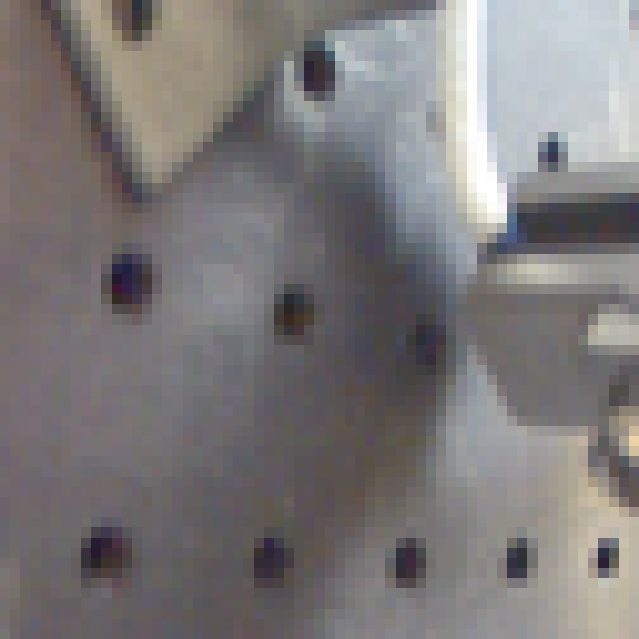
Input: If I'm looking through this camera, how far away is pixel (431, 613)?
1: 6.2 inches 2: 11.6 inches 3: 40.5 inches 4: 21.7 inches
Output: 1: 6.2 inches
Input: Compared with pixel (532, 512), is pixel (65, 573) closer to the camera?
1: Yes 2: No
Output: 1: Yes
Input: Find the depth of pixel (603, 86).
1: 4.9 inches 2: 15.1 inches 3: 7.1 inches 4: 10.4 inches
Output: 3: 7.1 inches
Input: Compare the depth of pixel (400, 502) and pixel (177, 248). Which is farther?
1: pixel (400, 502) 2: pixel (177, 248)
Output: 1: pixel (400, 502)
Input: distance from camera to pixel (268, 522)?
1: 1.2 inches 2: 5.5 inches 3: 1.9 inches 4: 3.3 inches
Output: 2: 5.5 inches
Input: Distance from pixel (431, 613) to pixel (268, 522)?
1: 1.3 inches 2: 0.7 inches
Output: 1: 1.3 inches
